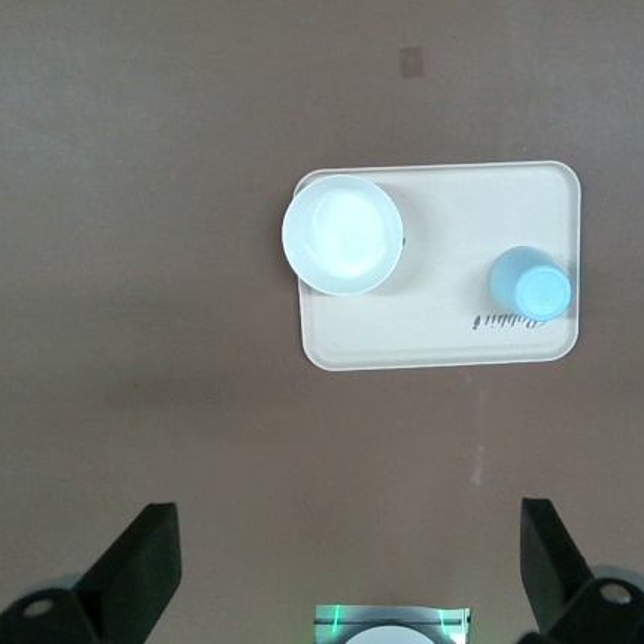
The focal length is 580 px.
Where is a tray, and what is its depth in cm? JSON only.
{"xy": [433, 315], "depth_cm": 64.2}
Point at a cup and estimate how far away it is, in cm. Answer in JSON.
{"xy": [528, 285], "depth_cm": 55.0}
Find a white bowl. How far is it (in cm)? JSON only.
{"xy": [343, 234], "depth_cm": 60.3}
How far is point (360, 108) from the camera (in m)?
0.601
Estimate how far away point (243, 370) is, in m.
0.649
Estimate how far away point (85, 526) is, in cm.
67.9
